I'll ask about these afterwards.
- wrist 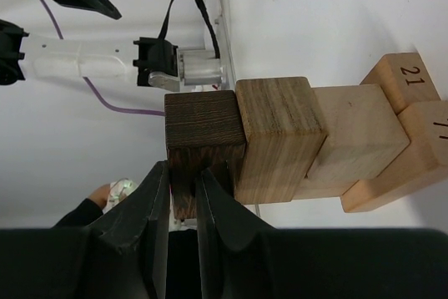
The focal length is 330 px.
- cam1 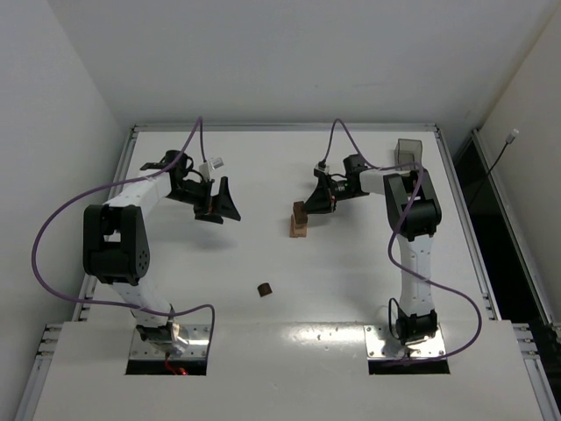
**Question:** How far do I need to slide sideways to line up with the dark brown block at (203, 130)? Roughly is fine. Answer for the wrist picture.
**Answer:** Right: 1 centimeter

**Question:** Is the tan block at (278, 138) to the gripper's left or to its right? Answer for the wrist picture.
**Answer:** Right

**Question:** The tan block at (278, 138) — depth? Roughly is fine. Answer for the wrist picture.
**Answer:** 12 centimeters

